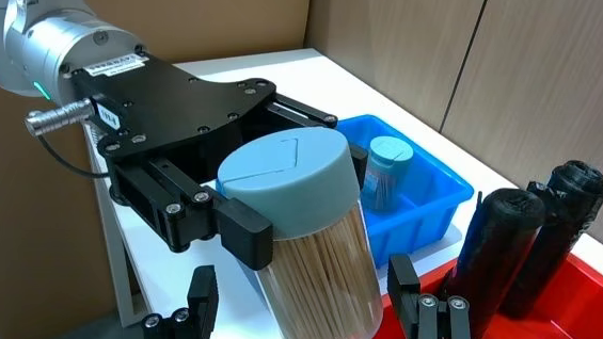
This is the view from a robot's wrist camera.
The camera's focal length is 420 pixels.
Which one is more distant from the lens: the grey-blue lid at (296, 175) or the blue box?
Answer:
the blue box
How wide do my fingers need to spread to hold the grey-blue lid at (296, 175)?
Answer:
42 mm
